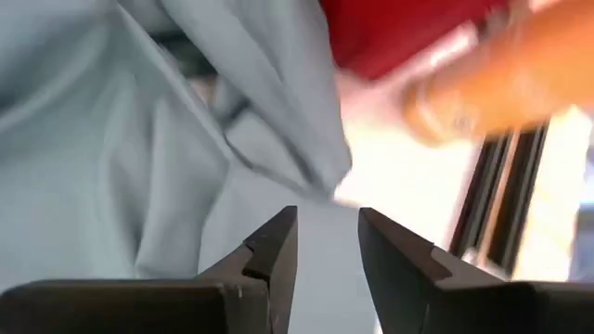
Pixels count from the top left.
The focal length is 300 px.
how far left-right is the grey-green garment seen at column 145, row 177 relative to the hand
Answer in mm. For the grey-green garment seen at column 145, row 177: 118mm to the left.
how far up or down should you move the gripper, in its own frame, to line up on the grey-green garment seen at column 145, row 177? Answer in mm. In the end effector's frame, the vertical correction needed to align with the grey-green garment seen at column 145, row 177 is 25mm down.
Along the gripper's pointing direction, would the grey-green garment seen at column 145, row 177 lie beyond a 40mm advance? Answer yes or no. Yes.
